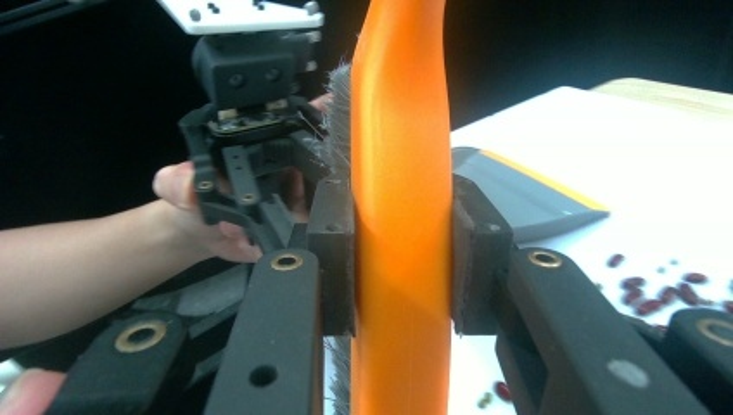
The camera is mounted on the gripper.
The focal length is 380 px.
**Question:** At what distance from the camera does the orange handle at 401,197 appear? Answer in meters.
**Answer:** 0.08 m

**Question:** Please tell me the depth of the point at 526,142 as seen from the camera. Answer in meters.
**Answer:** 0.45 m

**Question:** Camera-wise, the point at 225,23 or the point at 445,336, which is closer?
**Answer:** the point at 445,336

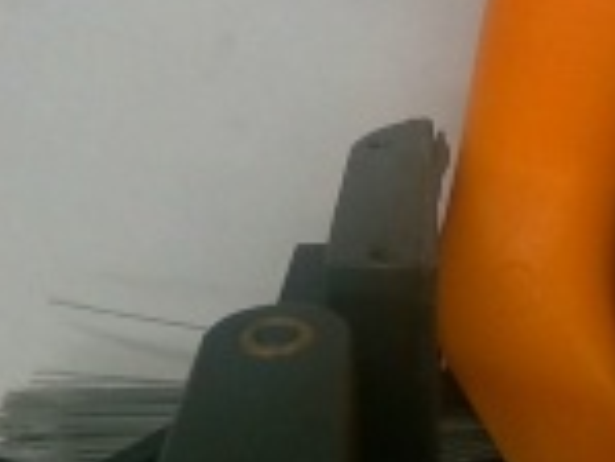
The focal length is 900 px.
**Question:** At what distance from the camera does the orange handle at 608,22 appear? Answer in meters.
**Answer:** 0.08 m

**Question:** Please tell me the depth of the point at 224,282 as seen from the camera. Answer in meters.
**Answer:** 0.13 m

**Question:** Camera-wise, the point at 584,2 or the point at 212,80, which is closer?
**Answer:** the point at 584,2

